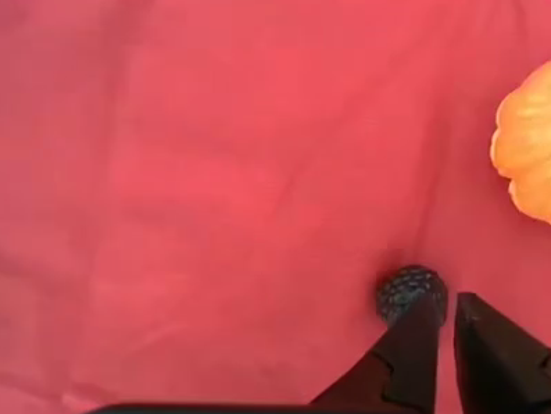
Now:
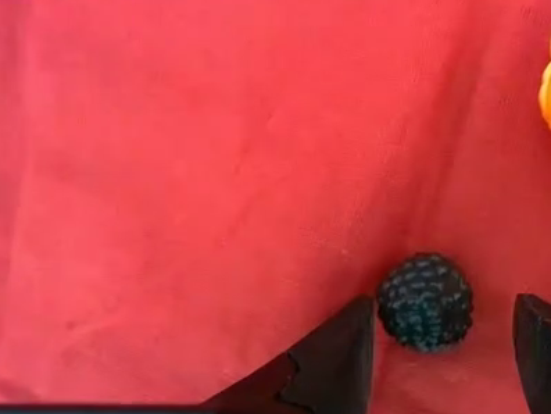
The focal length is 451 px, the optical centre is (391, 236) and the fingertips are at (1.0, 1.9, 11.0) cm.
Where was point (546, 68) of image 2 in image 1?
[493, 135]
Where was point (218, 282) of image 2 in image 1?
[262, 291]
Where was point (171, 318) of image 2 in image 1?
[222, 322]
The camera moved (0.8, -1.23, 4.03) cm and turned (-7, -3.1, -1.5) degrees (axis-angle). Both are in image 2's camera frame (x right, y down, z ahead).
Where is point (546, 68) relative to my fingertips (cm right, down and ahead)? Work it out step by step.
Match in image 1: (493, 135)
Lens distortion: small
Without the rotation = (493, 135) rotated by (7, 3.1, 1.5) degrees = (527, 76)
Parallax in x = 527 - 546 = -19 px
Pixels from centre = 527 - 391 = 136 px
Depth = (focal length * move right - pixels from centre * move ahead) / parallax = (451 * 0.8 - 136 * 4.03) / (-19) = (360.8 - 548.08) / (-19) = -187.28 / (-19) = 9.9 cm
Right of the camera = (x - centre x) * depth / focal length = (546 - 391) * 9.9 / 451 = 3.4 cm
Down from the camera = (y - centre y) * depth / focal length = (68 - 236) * 9.9 / 451 = -3.7 cm
From the fingertips = (right, down, depth) - fingertips = (3.4, -3.7, 9.9) - (1.0, 1.9, 11.0) = (2.4, -5.6, -1.1) cm
Between the fingers? no
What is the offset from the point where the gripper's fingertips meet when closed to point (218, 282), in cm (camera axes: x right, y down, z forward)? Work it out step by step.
Match in image 1: (262, 291)
Lens distortion: small
Without the rotation = (262, 291) rotated by (7, 3.1, 1.5) degrees = (288, 232)
Parallax in x = 288 - 218 = 70 px
Pixels from centre = 288 - 391 = -103 px
Depth = (focal length * move right - pixels from centre * move ahead) / parallax = (451 * 0.8 - (-103) * 4.03) / 70 = (360.8 - (-415.09)) / 70 = 775.89 / 70 = 11.1 cm
Right of the camera = (x - centre x) * depth / focal length = (218 - 391) * 11.1 / 451 = -4.3 cm
Down from the camera = (y - centre y) * depth / focal length = (282 - 236) * 11.1 / 451 = 1.1 cm
From the fingertips = (right, down, depth) - fingertips = (-4.3, 1.1, 11.1) - (1.0, 1.9, 11.0) = (-5.3, -0.8, 0.1) cm
Between the fingers? no
